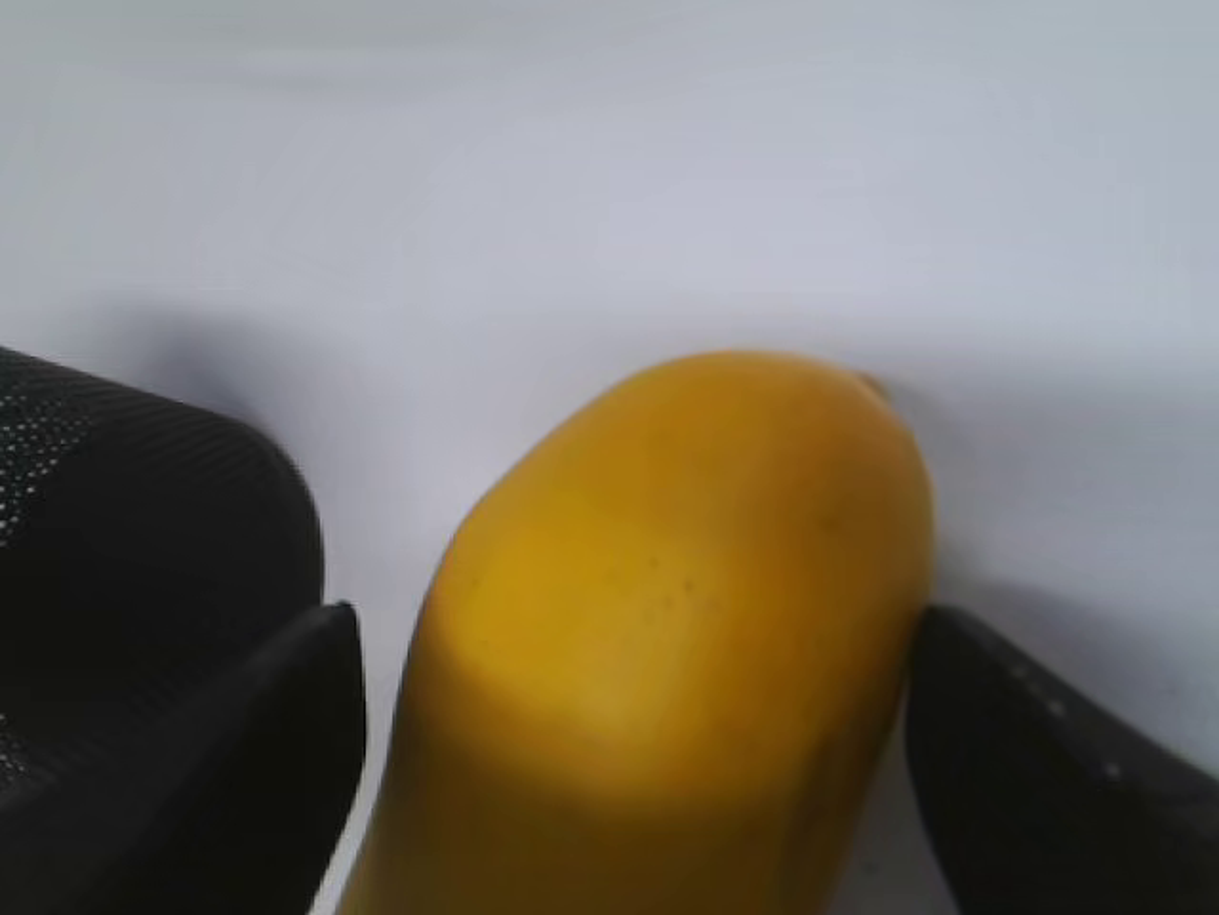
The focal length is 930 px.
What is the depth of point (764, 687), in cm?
9.4
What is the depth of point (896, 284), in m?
0.154
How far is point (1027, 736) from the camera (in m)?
0.089
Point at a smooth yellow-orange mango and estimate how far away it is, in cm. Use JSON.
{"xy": [654, 681], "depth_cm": 9.2}
